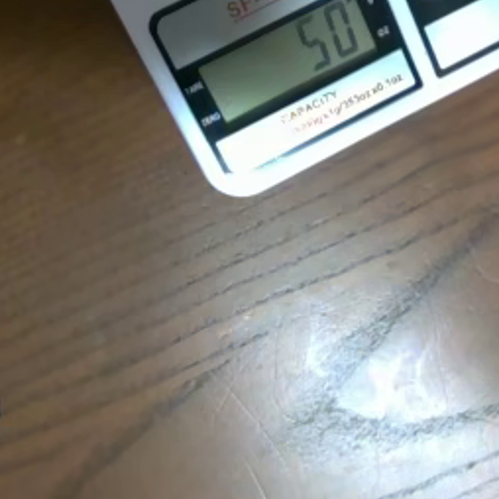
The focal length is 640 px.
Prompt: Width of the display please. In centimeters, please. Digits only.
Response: 2

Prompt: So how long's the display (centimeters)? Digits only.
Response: 5

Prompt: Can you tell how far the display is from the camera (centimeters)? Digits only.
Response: 19

